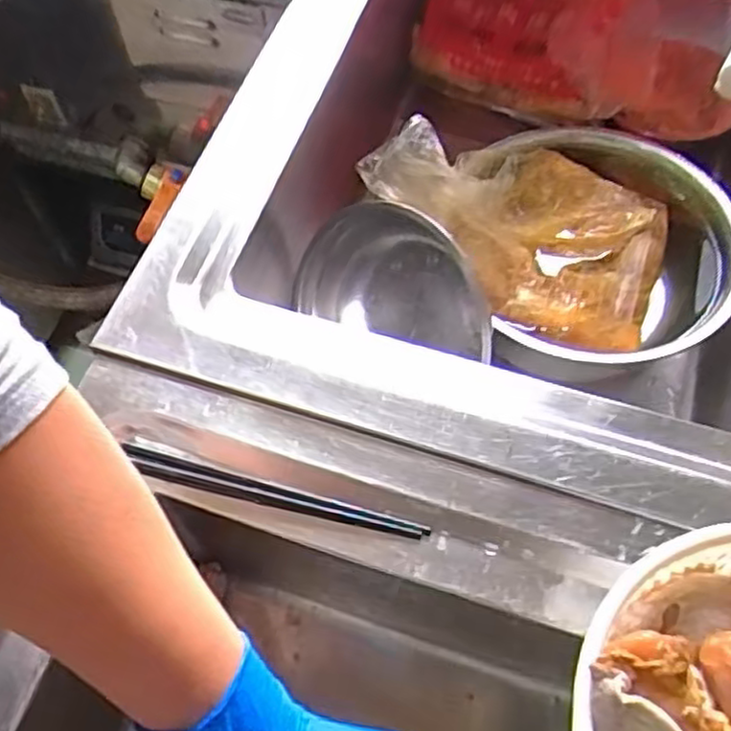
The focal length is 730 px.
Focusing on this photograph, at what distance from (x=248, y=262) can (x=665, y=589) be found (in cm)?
54.1

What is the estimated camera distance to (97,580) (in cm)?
27.9

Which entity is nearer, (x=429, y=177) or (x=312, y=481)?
(x=312, y=481)

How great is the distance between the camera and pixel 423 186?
705mm

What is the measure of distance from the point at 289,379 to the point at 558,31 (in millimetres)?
789

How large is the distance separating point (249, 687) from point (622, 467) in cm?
26.4

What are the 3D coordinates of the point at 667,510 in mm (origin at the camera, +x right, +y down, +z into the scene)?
(182, 88, 442)

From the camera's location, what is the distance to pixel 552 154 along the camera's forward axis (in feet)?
2.613

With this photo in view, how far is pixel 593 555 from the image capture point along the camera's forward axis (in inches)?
16.99

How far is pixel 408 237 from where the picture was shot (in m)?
0.680

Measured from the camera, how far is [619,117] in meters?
0.882

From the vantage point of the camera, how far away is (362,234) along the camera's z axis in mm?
702

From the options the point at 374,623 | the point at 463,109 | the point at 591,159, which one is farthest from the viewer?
the point at 463,109

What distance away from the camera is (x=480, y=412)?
481 millimetres

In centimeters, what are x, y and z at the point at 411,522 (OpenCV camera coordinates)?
(2.8, 9.6, 44.3)

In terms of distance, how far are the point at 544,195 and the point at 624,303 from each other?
0.144 m

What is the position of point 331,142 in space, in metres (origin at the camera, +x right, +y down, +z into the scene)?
(-0.047, -0.312, 1.020)

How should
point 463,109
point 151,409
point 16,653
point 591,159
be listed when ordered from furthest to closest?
point 463,109 > point 591,159 > point 151,409 > point 16,653

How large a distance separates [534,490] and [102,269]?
1.028 m

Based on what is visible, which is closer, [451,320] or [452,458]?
[452,458]

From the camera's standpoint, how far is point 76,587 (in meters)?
0.277

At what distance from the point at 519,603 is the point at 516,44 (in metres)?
0.779

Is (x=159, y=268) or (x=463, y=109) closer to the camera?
(x=159, y=268)
